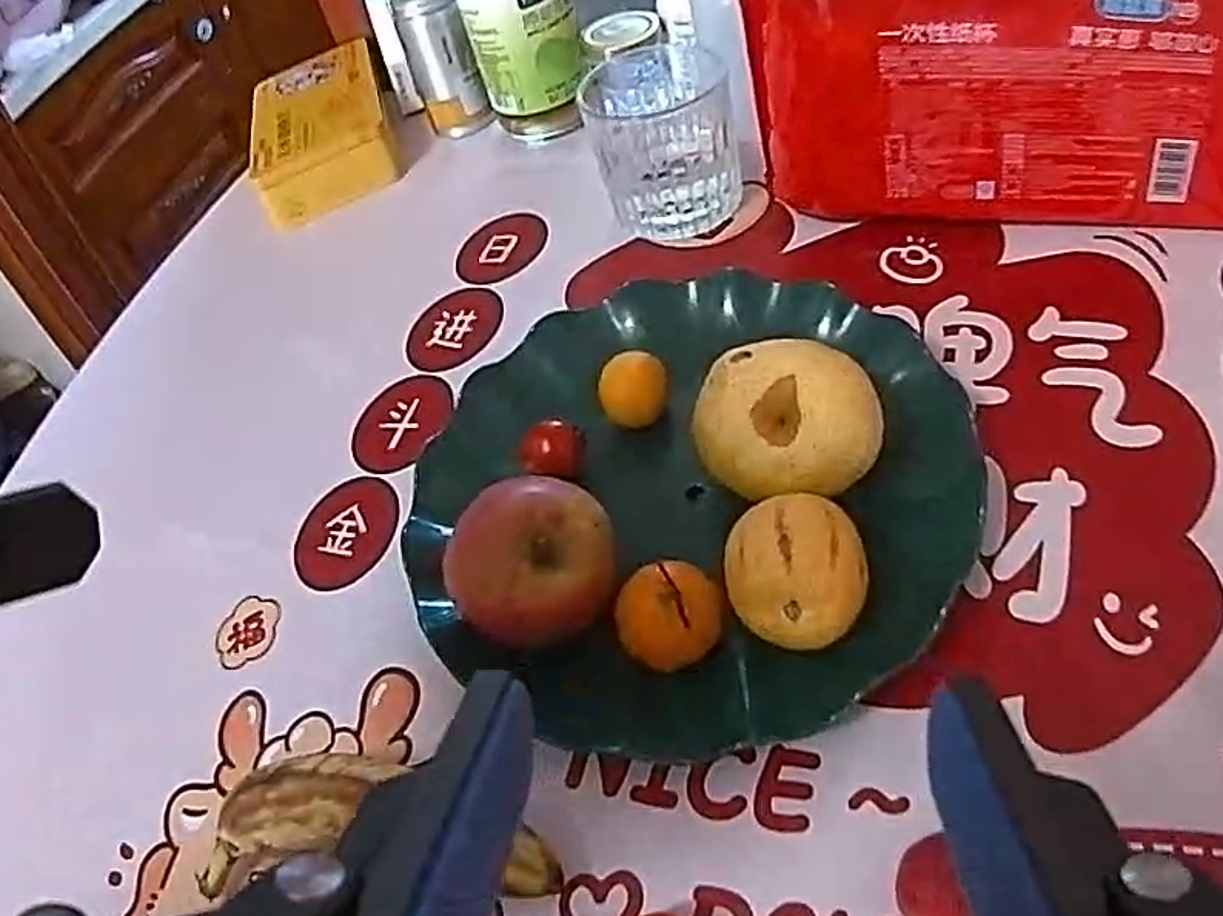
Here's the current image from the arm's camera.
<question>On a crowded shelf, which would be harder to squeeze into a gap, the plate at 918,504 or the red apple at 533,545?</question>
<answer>the plate</answer>
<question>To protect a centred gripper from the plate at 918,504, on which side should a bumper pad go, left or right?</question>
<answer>right</answer>
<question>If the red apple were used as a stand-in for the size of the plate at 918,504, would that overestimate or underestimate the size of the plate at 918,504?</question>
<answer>underestimate</answer>
